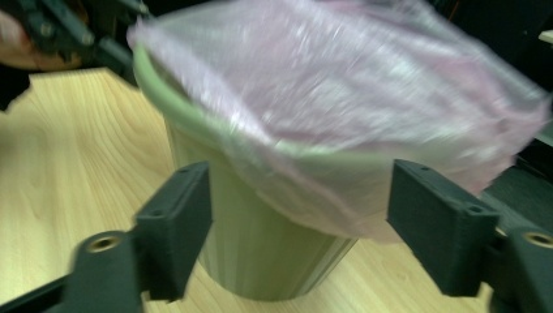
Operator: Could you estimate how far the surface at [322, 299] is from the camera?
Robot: 0.268m
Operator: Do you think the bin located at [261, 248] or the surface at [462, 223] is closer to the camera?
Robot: the surface at [462, 223]
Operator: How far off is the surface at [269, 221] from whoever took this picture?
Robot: 0.173m
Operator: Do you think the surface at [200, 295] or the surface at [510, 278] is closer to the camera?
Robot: the surface at [510, 278]
